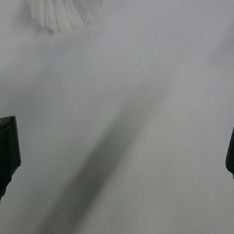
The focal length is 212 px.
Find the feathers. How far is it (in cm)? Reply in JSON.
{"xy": [64, 13], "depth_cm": 19.0}
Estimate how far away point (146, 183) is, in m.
0.175
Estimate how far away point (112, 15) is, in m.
0.194
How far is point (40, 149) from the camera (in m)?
0.171
